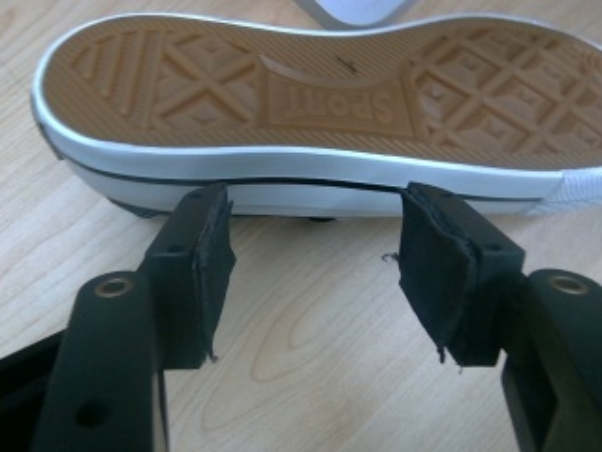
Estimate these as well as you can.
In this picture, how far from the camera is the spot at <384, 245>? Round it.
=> About 8 inches.
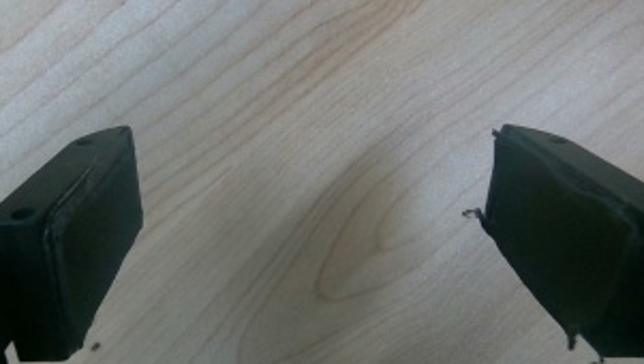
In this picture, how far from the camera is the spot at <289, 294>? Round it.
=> About 5 inches.
